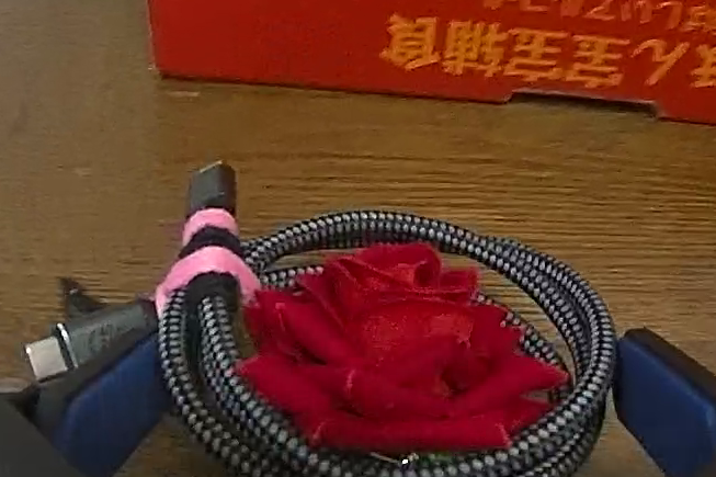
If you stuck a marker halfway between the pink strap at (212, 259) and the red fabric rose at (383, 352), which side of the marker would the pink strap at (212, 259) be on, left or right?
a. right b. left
b
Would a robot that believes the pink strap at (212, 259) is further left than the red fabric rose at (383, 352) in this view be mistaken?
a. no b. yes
a
